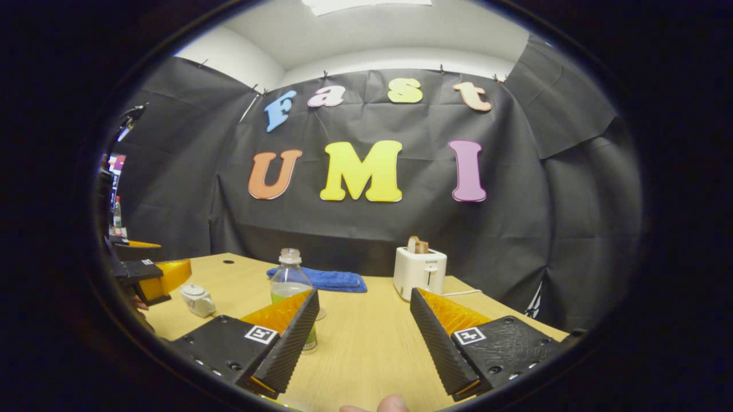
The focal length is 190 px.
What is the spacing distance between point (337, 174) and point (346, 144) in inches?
7.09

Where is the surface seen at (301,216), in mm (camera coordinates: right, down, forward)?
(-302, 28, 782)

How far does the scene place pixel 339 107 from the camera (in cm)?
89.5

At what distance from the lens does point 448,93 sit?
0.794 m

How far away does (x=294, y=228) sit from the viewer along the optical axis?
77.5cm

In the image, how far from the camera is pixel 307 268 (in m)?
0.755

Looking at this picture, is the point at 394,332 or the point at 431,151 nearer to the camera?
the point at 394,332

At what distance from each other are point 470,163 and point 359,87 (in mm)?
872

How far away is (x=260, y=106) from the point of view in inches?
42.67

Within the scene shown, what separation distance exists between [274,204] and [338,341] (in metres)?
0.766

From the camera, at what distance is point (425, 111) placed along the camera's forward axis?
79.2cm

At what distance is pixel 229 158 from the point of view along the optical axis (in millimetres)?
977

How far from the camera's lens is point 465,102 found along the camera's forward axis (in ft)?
2.446

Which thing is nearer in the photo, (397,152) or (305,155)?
(397,152)

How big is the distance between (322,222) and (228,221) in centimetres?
66.5

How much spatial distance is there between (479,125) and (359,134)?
2.002 ft

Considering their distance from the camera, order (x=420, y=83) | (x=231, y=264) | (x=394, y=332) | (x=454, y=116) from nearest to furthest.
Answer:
(x=394, y=332) → (x=231, y=264) → (x=454, y=116) → (x=420, y=83)

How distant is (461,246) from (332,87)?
1.311 meters

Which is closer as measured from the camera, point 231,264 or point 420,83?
point 231,264

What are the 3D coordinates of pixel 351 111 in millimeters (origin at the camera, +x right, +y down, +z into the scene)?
(-93, -621, 870)

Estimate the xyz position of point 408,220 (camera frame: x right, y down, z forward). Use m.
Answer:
(0.155, 0.042, 0.697)

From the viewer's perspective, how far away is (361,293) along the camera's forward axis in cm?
53.5

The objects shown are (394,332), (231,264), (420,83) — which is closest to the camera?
(394,332)
